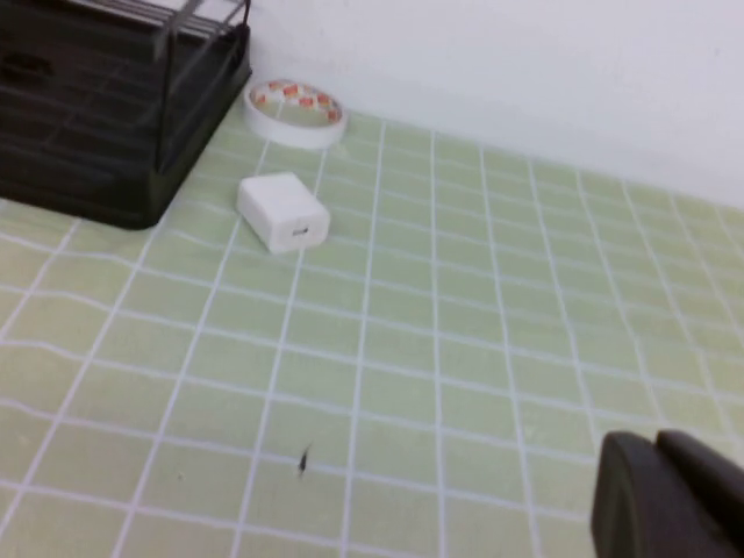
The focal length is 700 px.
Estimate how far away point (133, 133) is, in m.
0.488
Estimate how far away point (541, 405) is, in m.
0.435
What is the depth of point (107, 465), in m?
0.333
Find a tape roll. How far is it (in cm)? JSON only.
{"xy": [291, 113], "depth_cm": 64.0}
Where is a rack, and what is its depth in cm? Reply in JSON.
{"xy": [117, 87], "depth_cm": 57.7}
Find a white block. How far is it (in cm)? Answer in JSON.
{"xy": [277, 206], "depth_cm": 47.9}
